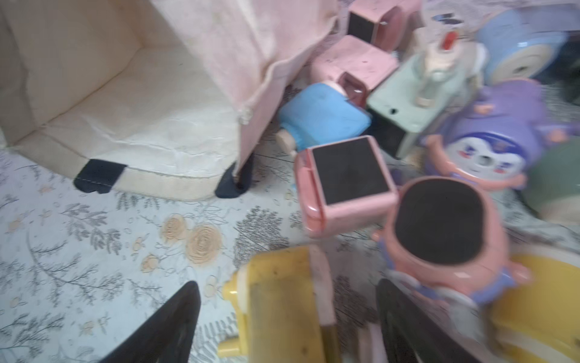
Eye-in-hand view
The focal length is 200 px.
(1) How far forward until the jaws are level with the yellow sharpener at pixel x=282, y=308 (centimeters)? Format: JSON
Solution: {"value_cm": 2.5}
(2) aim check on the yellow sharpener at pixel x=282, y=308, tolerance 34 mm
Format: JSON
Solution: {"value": false}
